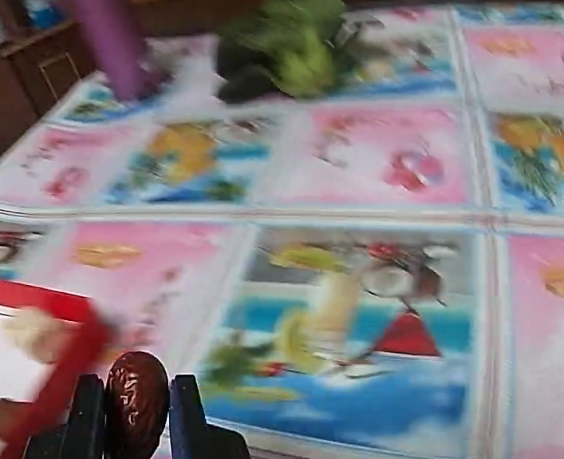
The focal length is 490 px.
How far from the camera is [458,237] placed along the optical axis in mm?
261

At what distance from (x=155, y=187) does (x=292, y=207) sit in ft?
0.37

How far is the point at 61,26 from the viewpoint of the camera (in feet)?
4.29

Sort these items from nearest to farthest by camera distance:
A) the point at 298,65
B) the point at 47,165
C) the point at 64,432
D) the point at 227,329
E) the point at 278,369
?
the point at 64,432, the point at 278,369, the point at 227,329, the point at 298,65, the point at 47,165

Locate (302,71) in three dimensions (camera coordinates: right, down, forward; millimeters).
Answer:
(22, -131, 399)

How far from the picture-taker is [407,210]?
0.29 metres

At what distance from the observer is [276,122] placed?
1.322ft

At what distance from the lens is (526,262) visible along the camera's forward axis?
23.8 cm

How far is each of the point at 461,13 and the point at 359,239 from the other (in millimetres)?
367

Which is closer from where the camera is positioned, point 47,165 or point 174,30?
point 47,165

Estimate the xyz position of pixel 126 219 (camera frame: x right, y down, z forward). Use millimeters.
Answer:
(-109, -7, 333)

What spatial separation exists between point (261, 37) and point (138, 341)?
0.26m

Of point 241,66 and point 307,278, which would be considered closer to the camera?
point 307,278

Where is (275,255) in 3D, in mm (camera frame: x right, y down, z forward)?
(-4, 14, 278)

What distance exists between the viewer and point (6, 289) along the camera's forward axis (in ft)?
0.83

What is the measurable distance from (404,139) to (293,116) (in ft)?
0.33

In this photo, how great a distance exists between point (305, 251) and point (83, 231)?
0.548 ft

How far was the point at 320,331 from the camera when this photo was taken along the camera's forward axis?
9.06 inches

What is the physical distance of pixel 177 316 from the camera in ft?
0.83

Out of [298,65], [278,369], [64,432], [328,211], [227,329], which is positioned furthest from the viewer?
[298,65]

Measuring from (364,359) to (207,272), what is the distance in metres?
0.11

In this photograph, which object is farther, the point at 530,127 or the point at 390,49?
the point at 390,49

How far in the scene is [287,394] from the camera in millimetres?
206
